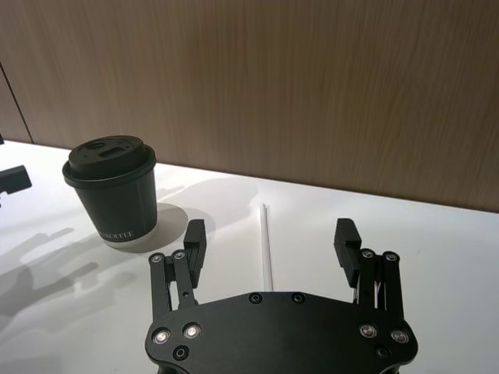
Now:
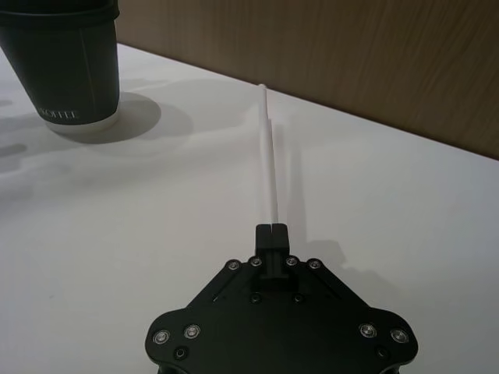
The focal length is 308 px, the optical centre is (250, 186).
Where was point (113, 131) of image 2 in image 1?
[156, 238]
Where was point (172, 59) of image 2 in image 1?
[181, 166]
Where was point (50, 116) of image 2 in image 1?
[112, 238]
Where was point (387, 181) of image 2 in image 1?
[366, 238]
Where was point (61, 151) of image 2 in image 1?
[124, 262]
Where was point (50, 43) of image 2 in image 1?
[118, 193]
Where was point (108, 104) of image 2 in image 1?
[152, 221]
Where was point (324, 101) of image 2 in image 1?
[306, 182]
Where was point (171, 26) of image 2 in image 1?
[178, 144]
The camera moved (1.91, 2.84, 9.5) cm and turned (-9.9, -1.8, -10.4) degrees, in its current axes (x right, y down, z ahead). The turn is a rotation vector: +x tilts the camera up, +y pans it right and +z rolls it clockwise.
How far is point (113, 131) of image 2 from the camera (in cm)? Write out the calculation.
Same point in image 1: (156, 238)
Lens distortion: small
With the camera's turn undone = (156, 238) rotated by (9.9, 1.8, 10.4) degrees = (164, 168)
Shift in x = 164 - 113 = 51 px
Pixels from centre = 164 - 250 = -86 px
Depth = (focal length · move right - pixels from centre · move ahead) / shift = (308 · 1.91 - (-86) · 9.5) / 51 = (588.28 - (-817)) / 51 = 1405.28 / 51 = 27.6 cm
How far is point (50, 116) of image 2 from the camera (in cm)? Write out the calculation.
Same point in image 1: (112, 238)
Lens distortion: small
With the camera's turn undone = (112, 238) rotated by (9.9, 1.8, 10.4) degrees = (122, 160)
Shift in x = 122 - 50 = 72 px
Pixels from centre = 122 - 250 = -128 px
Depth = (focal length · move right - pixels from centre · move ahead) / shift = (308 · 1.91 - (-128) · 9.5) / 72 = (588.28 - (-1216)) / 72 = 1804.28 / 72 = 25.1 cm
